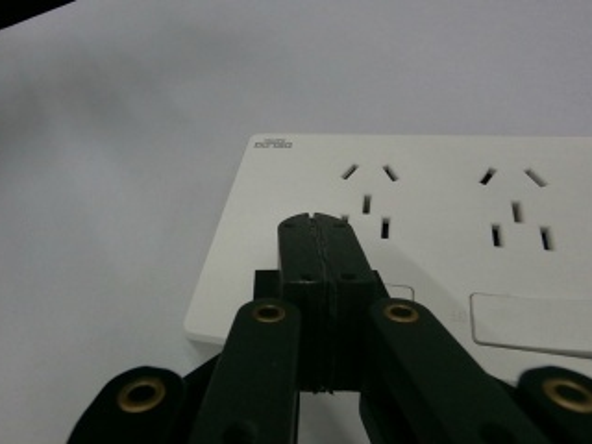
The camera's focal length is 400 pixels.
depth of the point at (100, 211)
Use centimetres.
The point at (100, 211) sits about 17.9cm away.
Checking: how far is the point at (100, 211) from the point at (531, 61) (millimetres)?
218mm or so.
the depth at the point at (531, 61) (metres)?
Depth: 0.201m.
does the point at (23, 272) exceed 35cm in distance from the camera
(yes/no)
No.
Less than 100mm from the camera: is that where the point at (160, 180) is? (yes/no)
No.
